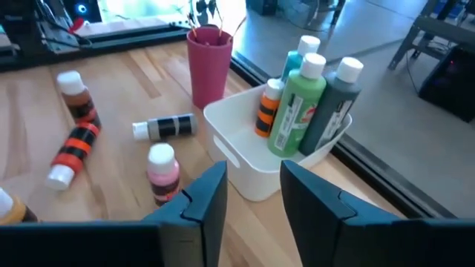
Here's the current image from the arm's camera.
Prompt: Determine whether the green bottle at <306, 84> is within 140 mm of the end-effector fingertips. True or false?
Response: False.

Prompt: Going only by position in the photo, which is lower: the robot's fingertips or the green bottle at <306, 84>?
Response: The robot's fingertips.

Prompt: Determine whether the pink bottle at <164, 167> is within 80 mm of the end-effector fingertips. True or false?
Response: False.

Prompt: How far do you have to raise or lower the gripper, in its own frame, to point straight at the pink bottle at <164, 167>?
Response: Down 65 mm.

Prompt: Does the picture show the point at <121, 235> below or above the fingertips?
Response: Below.

